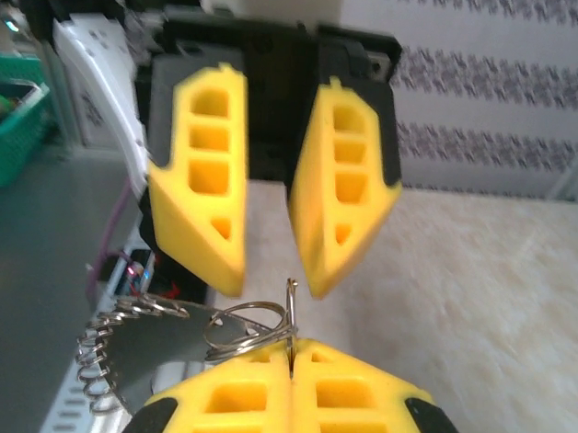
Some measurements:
the spot at (6,261) distance from lens	44 cm
the teal basket located at (15,117) z distance from camera	52 cm
distance camera to the spot at (105,65)	37 cm
z offset the spot at (475,103) from the spot at (261,147)	52 cm
